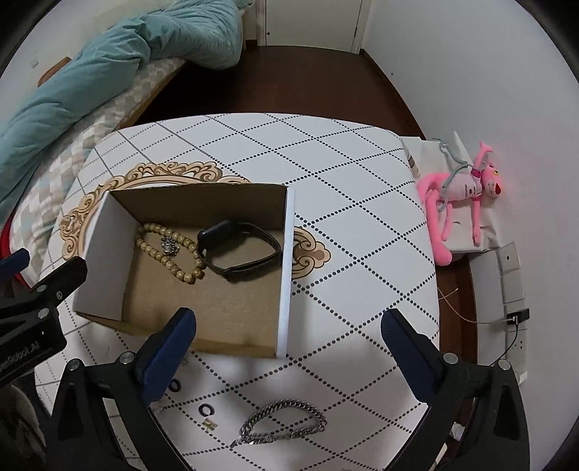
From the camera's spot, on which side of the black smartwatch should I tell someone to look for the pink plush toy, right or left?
right

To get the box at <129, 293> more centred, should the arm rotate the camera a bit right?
no

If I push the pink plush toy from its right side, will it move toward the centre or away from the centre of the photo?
toward the centre

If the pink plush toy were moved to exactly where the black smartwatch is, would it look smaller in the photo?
no

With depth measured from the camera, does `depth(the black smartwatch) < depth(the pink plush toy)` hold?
yes

